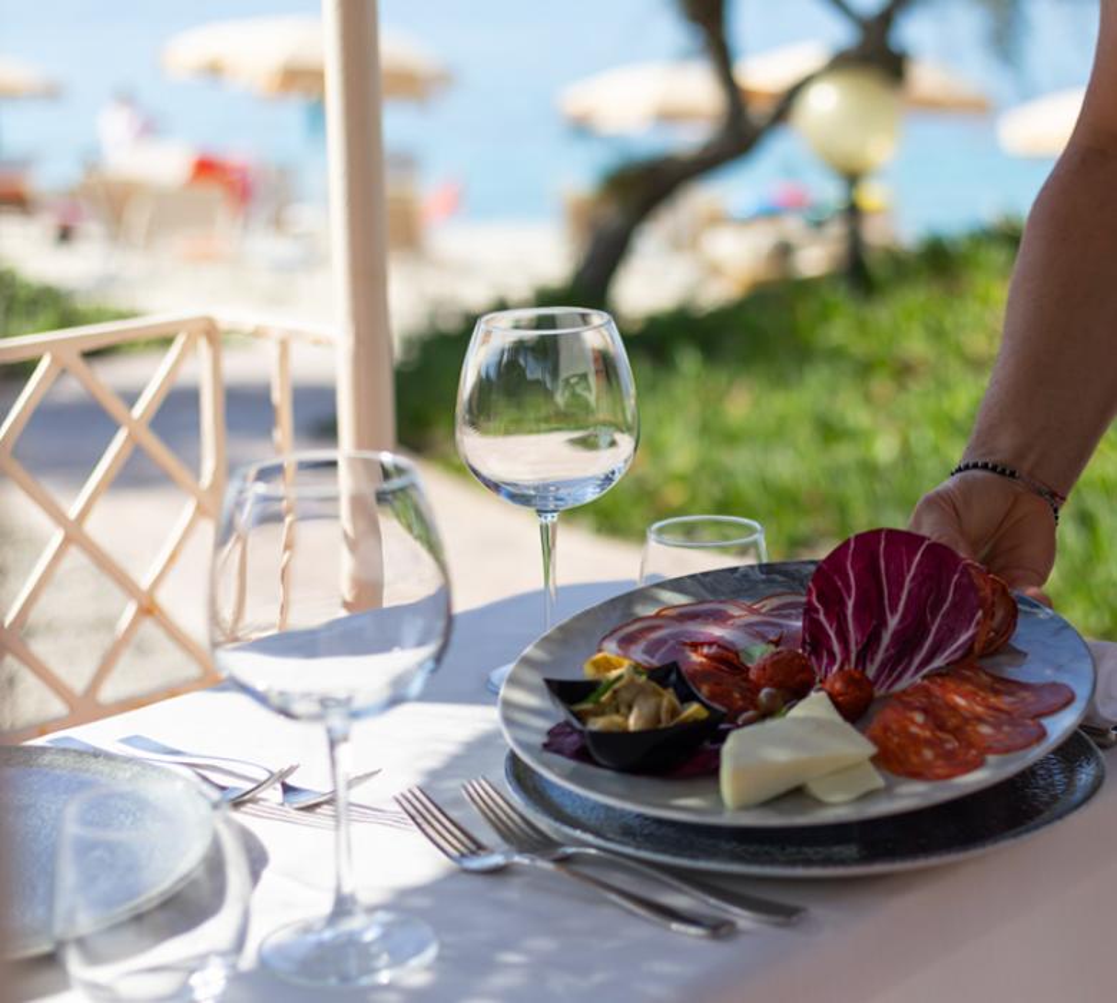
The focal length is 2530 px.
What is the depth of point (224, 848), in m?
1.029
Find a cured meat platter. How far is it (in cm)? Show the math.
Location: (829, 651)
Endpoints: (503, 694), (1091, 672)
Size in pixels = √((1091 - 503)² + (694 - 672)²) = 588 px
Physical size ≈ 28.9 cm
Depth = focal length · physical size / size in pixels = 2530 · 28.9 / 588 = 124.3 cm
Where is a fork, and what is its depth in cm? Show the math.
Location: (507, 856)
Endpoints: (395, 798), (725, 936)
Size in pixels = √((725 - 395)² + (936 - 798)²) = 358 px
Physical size ≈ 16.6 cm
Depth = focal length · physical size / size in pixels = 2530 · 16.6 / 358 = 117.3 cm
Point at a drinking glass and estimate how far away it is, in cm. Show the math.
Location: (331, 649)
Endpoints: (322, 456), (348, 985)
Size in pixels = √((348 - 322)² + (985 - 456)²) = 530 px
Physical size ≈ 22.5 cm
Depth = focal length · physical size / size in pixels = 2530 · 22.5 / 530 = 107.4 cm
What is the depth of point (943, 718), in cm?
117.8
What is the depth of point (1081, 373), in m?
1.621
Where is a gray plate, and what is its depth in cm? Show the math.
Location: (831, 844)
Endpoints: (543, 823), (1097, 788)
Size in pixels = √((1097 - 543)² + (823 - 788)²) = 555 px
Physical size ≈ 25.3 cm
Depth = focal length · physical size / size in pixels = 2530 · 25.3 / 555 = 115.3 cm
